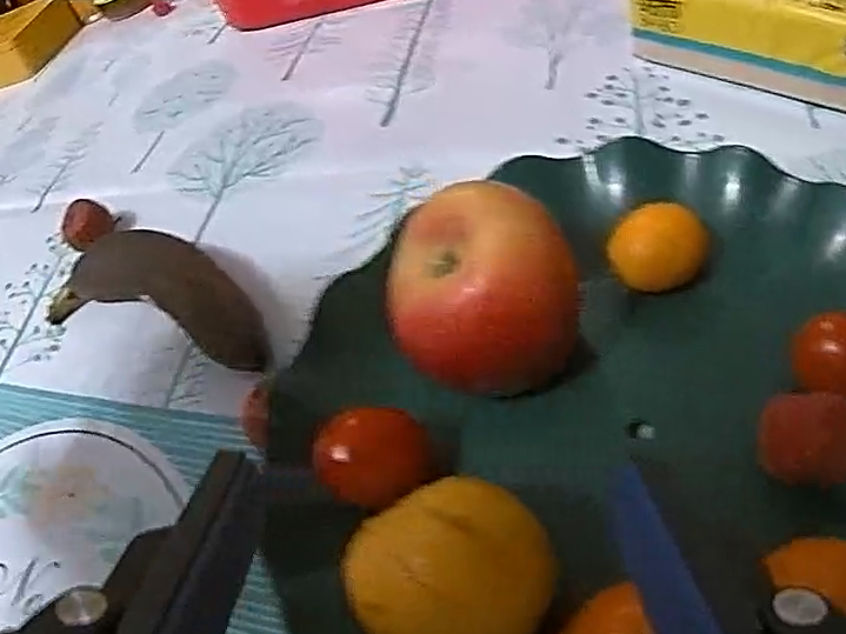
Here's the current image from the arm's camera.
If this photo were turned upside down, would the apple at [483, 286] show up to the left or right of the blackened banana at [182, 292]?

left

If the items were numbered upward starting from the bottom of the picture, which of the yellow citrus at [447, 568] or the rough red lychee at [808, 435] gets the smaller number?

the yellow citrus

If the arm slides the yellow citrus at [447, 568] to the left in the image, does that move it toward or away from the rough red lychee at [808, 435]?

away from

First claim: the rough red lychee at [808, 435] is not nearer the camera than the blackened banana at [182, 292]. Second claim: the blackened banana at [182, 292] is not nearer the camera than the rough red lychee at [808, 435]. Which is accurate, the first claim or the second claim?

the second claim

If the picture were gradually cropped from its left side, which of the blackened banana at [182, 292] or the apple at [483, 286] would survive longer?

the apple

